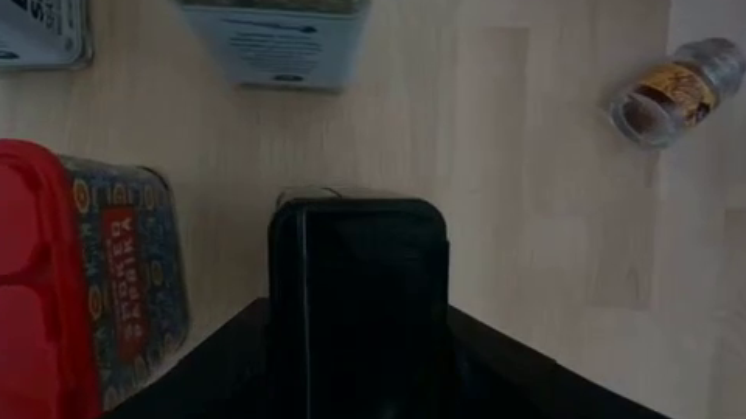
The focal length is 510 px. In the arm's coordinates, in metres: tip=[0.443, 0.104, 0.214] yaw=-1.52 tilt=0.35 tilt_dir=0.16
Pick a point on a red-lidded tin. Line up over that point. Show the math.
Red-lidded tin: pixel (0, 244)
Spot straight below the gripper: (356, 323)
Offset right in the picture ~ -0.065 m
Offset up in the picture ~ 0.018 m
Picture right, in the arm's axes = (cos(yaw), sin(yaw)) = (cos(-1.52), sin(-1.52)) = (0.051, -0.999)
Picture up, in the arm's axes = (-sin(yaw), cos(yaw)) = (0.999, 0.051)
Move = offset right * picture right + offset up * picture up = -0.065 * (0.051, -0.999) + 0.018 * (0.999, 0.051) = (0.015, 0.066) m
Target = tip + move = (0.443, 0.104) + (0.015, 0.066) = (0.458, 0.170) m
Distance to move = sqrt(0.015**2 + 0.066**2) = 0.068 m
Already lined up (within 0.02 m)? 0.068 >= 0.02, so no
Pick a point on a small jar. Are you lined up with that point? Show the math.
Small jar: pixel (659, 106)
Spot straight below the gripper: (356, 323)
Offset right in the picture ~ 0.187 m
Offset up in the picture ~ 0.096 m
Picture right, in the arm's axes = (cos(yaw), sin(yaw)) = (cos(-1.52), sin(-1.52)) = (0.051, -0.999)
Picture up, in the arm's axes = (-sin(yaw), cos(yaw)) = (0.999, 0.051)
Move = offset right * picture right + offset up * picture up = 0.187 * (0.051, -0.999) + 0.096 * (0.999, 0.051) = (0.105, -0.182) m
Target = tip + move = (0.443, 0.104) + (0.105, -0.182) = (0.548, -0.078) m
Distance to move = sqrt(0.105**2 + (-0.182)**2) = 0.210 m
Lined up (within 0.02 m)? 0.210 >= 0.02, so no
